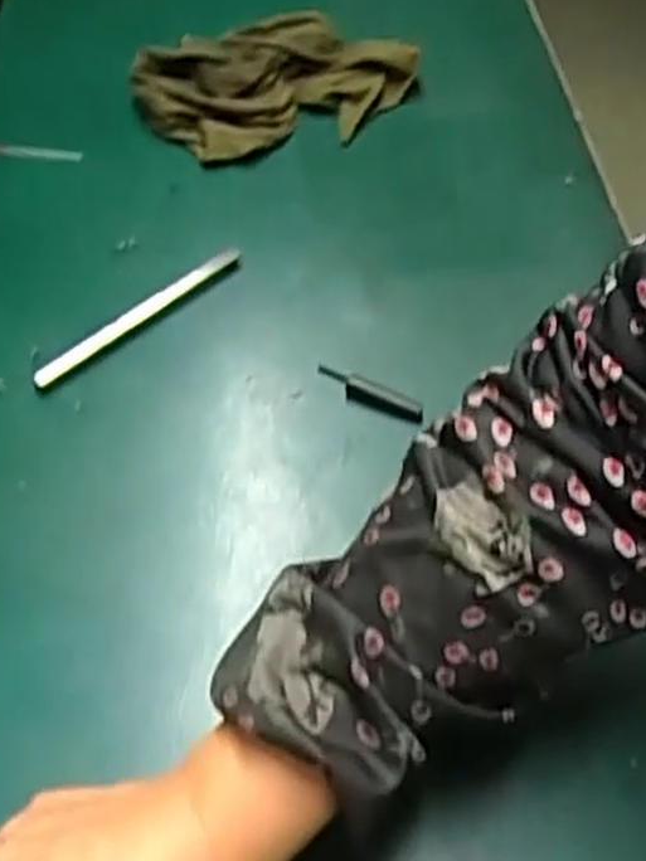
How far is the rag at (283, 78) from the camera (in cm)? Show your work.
Endpoints: (135, 107), (419, 57)
Actual span ≈ 18.9 cm
Span in pixels = √((419 − 135)² + (107 − 57)²) = 288 px
Focal length ≈ 990 px
Depth = focal length × actual span ÷ span in pixels = 990 × 18.9 ÷ 288 = 65.0 cm
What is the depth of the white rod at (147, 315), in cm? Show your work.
Endpoints: (33, 386), (237, 250)
Actual span ≈ 13.1 cm
Span in pixels = √((237 − 33)² + (386 − 250)²) = 245 px
Depth = focal length × actual span ÷ span in pixels = 990 × 13.1 ÷ 245 = 52.9 cm
